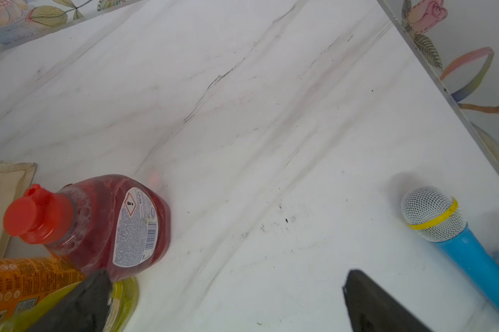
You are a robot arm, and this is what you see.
Which horizontal direction in the image must a gripper holding the blue toy microphone go to deliver it to the dark-red bottle seen at <102, 223>, left or right?

Left.

When the red cap seen at <39, 215> and the blue toy microphone are slid together sideways, which edge of the red cap seen at <39, 215> makes contact, right or left?

Right.

If the hand sits mid-frame, which side of it, right or left, has more room to spare because of the red cap seen at <39, 215>?

Right.

If a lamp at the camera lit two equally pale objects, which would get more light, the red cap seen at <39, 215> or the blue toy microphone?

The red cap.

Say someone nudges the dark-red bottle seen at <102, 223> straight away from the middle of the picture. Would it slide left or right?

Left.

